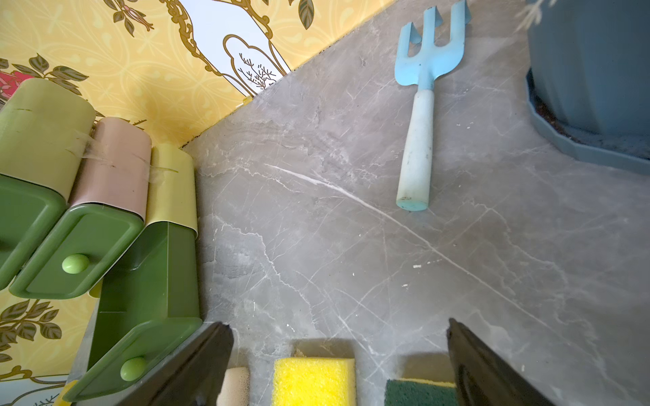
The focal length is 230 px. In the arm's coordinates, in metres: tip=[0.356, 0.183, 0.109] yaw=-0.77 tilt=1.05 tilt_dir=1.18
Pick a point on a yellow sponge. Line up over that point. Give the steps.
Yellow sponge: pixel (310, 381)
Going straight down, the gripper lands at: (407, 333)
Error right in the picture ≈ -0.077 m
Error up in the picture ≈ -0.033 m
Picture right, in the arm's axes = (cos(yaw), sin(yaw)) = (cos(-0.77), sin(-0.77)) = (0.718, -0.696)
Picture up, in the arm's axes = (-sin(yaw), cos(yaw)) = (0.696, 0.718)
Move = error right × picture right + error up × picture up = -0.077 × (0.718, -0.696) + (-0.033) × (0.696, 0.718) = (-0.078, 0.030) m
Goal = tip + move = (0.356, 0.183) + (-0.078, 0.030) = (0.278, 0.213) m
Length of the move = √((-0.078)² + 0.030²) = 0.084 m
Lined up before moving (within 0.02 m)? 0.084 ≥ 0.02, so no
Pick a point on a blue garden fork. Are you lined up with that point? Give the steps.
Blue garden fork: pixel (418, 69)
Going straight down, the gripper lands at: (407, 333)
Error right in the picture ≈ 0.049 m
Error up in the picture ≈ 0.212 m
Picture right, in the arm's axes = (cos(yaw), sin(yaw)) = (cos(-0.77), sin(-0.77)) = (0.718, -0.696)
Picture up, in the arm's axes = (-sin(yaw), cos(yaw)) = (0.696, 0.718)
Move = error right × picture right + error up × picture up = 0.049 × (0.718, -0.696) + 0.212 × (0.696, 0.718) = (0.183, 0.118) m
Goal = tip + move = (0.356, 0.183) + (0.183, 0.118) = (0.539, 0.301) m
Length of the move = √(0.183² + 0.118²) = 0.218 m
Lined up (within 0.02 m)? 0.218 ≥ 0.02, so no
